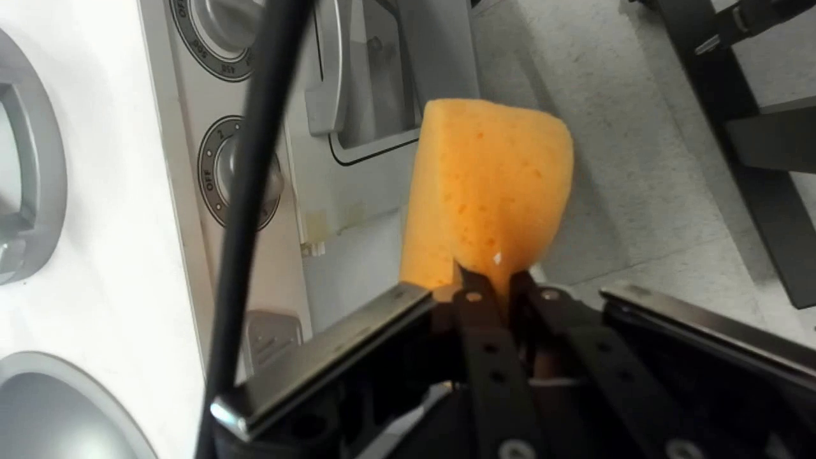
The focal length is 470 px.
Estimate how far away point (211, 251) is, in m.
0.193
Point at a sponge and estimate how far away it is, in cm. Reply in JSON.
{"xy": [491, 182], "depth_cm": 14.7}
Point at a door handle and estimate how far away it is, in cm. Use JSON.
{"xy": [32, 225], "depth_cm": 20.3}
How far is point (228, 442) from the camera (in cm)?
8.3
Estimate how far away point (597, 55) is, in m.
0.933
